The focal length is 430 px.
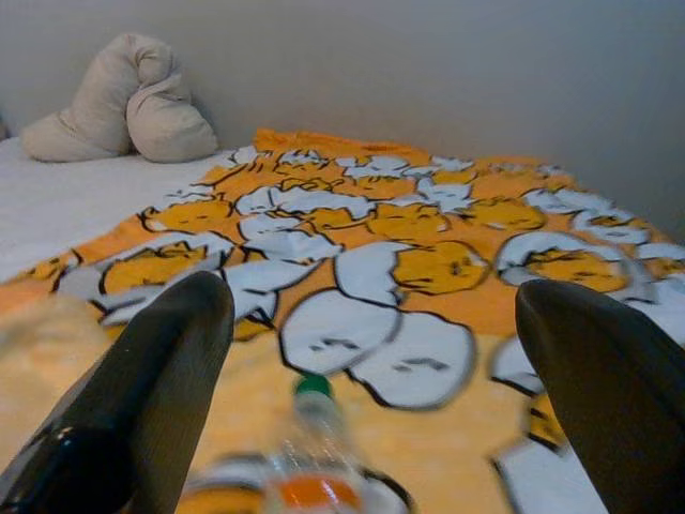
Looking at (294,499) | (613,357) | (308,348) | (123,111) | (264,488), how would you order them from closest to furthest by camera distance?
(613,357), (294,499), (264,488), (308,348), (123,111)

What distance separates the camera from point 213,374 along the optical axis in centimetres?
8.9

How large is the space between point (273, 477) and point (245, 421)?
0.06m

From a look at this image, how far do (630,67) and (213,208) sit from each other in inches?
37.83

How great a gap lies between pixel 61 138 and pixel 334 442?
1125 millimetres

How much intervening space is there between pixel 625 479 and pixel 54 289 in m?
0.54

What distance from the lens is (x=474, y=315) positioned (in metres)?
0.42

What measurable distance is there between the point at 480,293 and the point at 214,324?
416 millimetres

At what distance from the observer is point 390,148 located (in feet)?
3.64

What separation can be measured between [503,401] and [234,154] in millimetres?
888

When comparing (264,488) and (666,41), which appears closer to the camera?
(264,488)

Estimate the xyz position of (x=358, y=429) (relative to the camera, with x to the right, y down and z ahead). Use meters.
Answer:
(0.010, 0.114, 0.282)

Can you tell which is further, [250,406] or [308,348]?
[308,348]

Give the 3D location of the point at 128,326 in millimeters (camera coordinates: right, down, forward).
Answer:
(-37, 12, 74)

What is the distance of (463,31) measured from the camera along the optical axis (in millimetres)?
1002

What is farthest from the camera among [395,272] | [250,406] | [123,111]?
[123,111]

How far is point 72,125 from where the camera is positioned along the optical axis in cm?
106.7

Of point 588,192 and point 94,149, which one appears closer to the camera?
point 588,192

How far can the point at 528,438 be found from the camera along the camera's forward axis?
0.28 meters

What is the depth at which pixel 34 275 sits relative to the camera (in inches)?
19.72

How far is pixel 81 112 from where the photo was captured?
3.487 ft

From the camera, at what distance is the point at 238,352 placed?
1.213 feet

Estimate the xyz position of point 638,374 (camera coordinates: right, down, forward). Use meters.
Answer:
(0.045, 0.018, 0.066)
